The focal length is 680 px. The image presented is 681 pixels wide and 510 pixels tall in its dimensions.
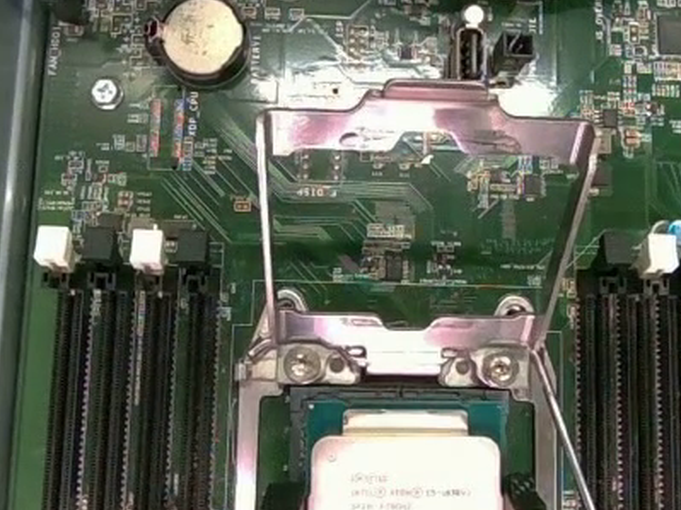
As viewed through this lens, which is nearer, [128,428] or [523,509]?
[523,509]

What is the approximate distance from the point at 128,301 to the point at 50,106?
0.05 metres

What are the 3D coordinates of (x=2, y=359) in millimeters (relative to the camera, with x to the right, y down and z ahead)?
(-77, 24, 158)

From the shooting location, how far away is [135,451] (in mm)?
160

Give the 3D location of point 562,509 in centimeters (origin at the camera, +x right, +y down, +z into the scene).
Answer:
(5.3, 6.0, 16.0)

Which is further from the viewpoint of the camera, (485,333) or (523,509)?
(485,333)

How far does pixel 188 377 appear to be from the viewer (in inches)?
6.35

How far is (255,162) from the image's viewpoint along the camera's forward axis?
0.554ft

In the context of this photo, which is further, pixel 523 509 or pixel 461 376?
pixel 461 376

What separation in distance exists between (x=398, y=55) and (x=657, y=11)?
0.07 m

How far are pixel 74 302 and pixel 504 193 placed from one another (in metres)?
0.11

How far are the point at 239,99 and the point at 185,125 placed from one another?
0.01m

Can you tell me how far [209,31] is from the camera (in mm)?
165

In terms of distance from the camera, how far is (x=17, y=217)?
163 millimetres

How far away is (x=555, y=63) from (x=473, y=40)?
28 mm

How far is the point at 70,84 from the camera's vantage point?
170 mm

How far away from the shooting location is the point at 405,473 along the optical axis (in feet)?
0.50

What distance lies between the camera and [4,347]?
6.23 inches

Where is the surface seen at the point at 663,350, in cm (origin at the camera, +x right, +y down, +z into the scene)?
(7.8, 2.3, 16.1)

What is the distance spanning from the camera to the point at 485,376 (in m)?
0.16

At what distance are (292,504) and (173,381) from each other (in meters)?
0.04
